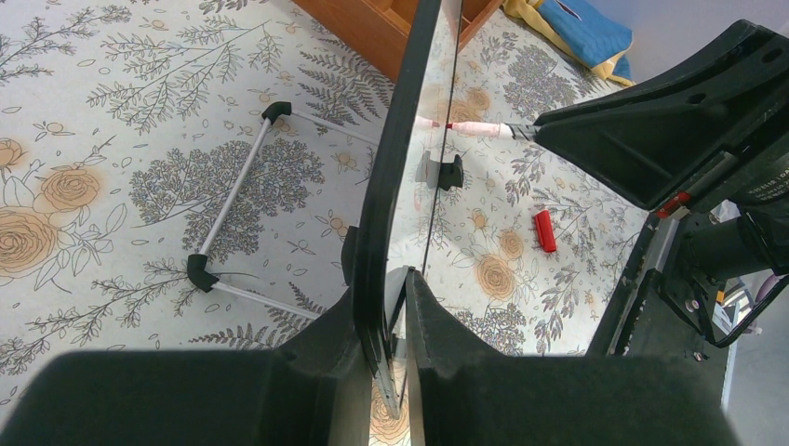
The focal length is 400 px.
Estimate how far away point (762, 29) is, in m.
0.206
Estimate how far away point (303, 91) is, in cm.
33.8
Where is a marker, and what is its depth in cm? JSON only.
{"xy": [474, 128], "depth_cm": 24.7}
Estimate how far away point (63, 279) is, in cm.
21.6
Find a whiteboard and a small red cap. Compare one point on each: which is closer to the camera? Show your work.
Whiteboard: at (400, 139), depth ≈ 8.3 cm
Small red cap: at (545, 230), depth ≈ 38.4 cm
Compare the depths: 8.3 < 38.4
Closer to the camera: whiteboard
